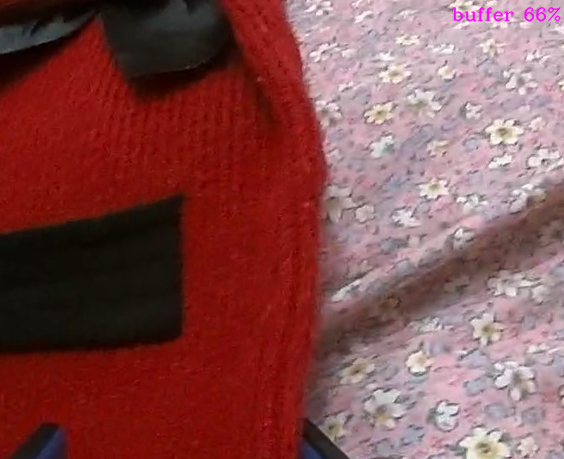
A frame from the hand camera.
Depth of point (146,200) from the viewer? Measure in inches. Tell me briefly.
Somewhere near 7.9 inches.

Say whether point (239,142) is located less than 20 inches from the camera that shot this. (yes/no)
yes

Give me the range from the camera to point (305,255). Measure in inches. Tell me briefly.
Depth: 6.8 inches.

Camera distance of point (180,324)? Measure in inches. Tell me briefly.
Approximately 7.2 inches.

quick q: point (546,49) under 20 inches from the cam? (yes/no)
yes

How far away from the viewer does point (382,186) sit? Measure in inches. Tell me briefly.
That's 7.8 inches.

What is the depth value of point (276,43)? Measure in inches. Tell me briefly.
Close to 8.1 inches.

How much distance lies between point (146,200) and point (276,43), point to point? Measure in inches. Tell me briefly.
Close to 2.6 inches.

